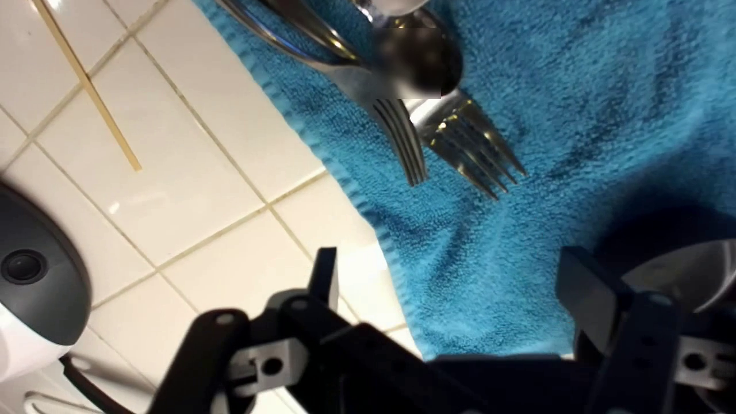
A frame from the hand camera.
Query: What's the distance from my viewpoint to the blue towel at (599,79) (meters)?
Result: about 0.170 meters
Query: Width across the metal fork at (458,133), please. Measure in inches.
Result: about 1.0 inches
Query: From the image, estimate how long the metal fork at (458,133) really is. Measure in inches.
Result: about 2.2 inches
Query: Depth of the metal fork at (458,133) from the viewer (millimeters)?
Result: about 188 millimeters
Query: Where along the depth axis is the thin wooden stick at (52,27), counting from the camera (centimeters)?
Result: about 21.9 centimeters
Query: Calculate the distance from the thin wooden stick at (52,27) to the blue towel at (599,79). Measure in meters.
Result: about 0.265 meters
